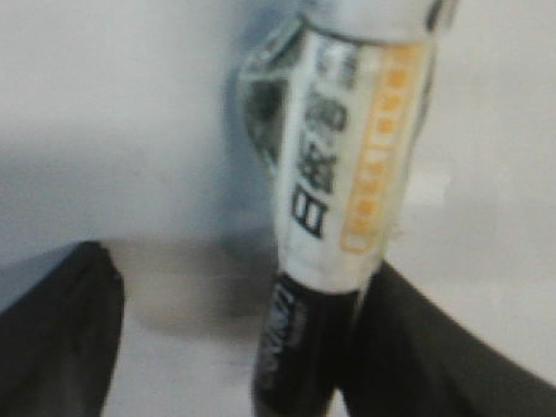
how much farther point (239, 320) is than point (41, 151)	1.3 inches
point-to-point distance point (191, 379)–point (41, 151)	2.8 inches
point (25, 298) distance from viewpoint	3.8 inches
point (475, 191) depth estimate	4.9 inches
camera range to point (191, 379)	5.9 inches
point (202, 71) camera distance	3.9 inches
distance between point (202, 71) and point (207, 124)	0.4 inches
depth of point (207, 124)	4.2 inches
